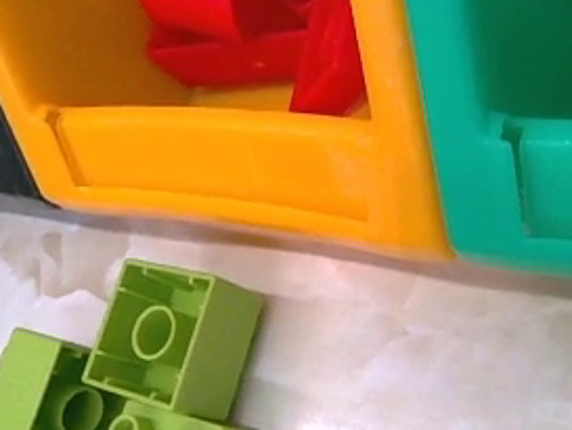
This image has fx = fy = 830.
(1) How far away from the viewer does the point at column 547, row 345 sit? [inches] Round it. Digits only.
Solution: 7
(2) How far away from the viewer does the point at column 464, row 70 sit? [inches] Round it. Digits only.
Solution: 5
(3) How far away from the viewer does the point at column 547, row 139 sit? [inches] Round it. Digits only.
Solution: 5
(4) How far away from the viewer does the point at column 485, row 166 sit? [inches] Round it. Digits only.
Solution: 5
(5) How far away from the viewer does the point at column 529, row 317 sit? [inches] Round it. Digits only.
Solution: 7
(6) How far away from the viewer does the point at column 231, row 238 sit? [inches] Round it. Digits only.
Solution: 9
